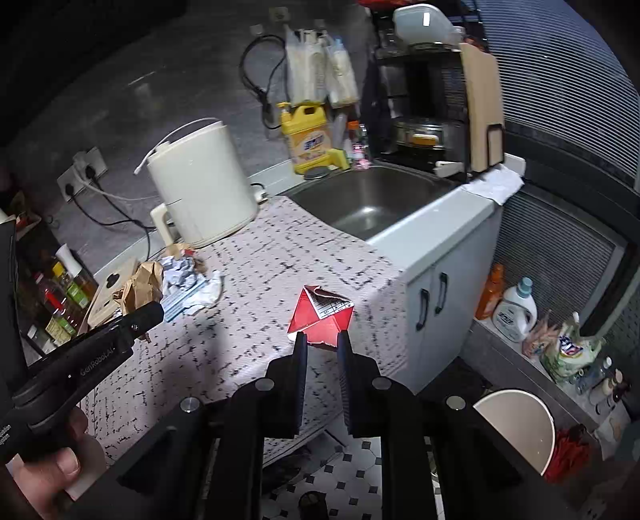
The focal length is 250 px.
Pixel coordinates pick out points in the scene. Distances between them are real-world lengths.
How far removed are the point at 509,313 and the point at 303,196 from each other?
802 mm

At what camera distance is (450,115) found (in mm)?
622

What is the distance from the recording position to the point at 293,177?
30.12 inches

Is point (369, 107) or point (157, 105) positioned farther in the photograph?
point (369, 107)

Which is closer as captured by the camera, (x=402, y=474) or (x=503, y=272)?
(x=402, y=474)

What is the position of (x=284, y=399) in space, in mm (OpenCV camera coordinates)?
(-12, 42, 75)

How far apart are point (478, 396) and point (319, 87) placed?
136.5 centimetres

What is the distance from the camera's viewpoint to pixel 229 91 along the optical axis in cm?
54.5

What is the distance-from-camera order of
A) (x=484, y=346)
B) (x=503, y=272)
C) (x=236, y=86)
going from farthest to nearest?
(x=484, y=346) → (x=503, y=272) → (x=236, y=86)

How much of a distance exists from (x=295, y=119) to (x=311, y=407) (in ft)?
2.450

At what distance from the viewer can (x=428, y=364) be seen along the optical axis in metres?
0.741

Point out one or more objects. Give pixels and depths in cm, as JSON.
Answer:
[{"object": "steel sink", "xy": [368, 200], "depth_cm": 73.5}, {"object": "yellow detergent bottle", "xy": [306, 136], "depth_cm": 67.1}, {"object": "dish rack", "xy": [432, 99], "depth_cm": 62.6}]

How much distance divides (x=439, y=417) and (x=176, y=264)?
1.436 feet

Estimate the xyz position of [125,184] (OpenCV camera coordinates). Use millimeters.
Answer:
(-569, -264, 516)

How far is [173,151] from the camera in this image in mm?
383

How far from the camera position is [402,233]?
1.315 ft

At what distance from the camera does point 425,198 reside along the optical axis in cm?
56.9

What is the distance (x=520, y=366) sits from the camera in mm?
663
